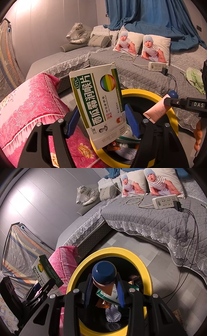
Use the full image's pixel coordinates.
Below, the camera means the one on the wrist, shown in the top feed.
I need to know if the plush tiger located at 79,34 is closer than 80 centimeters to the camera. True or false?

false

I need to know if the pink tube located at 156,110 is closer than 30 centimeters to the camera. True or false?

true

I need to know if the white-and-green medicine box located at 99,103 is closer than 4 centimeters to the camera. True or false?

false

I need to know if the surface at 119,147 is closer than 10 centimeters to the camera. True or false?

false

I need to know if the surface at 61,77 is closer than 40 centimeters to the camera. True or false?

false

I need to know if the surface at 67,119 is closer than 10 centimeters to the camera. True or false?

true

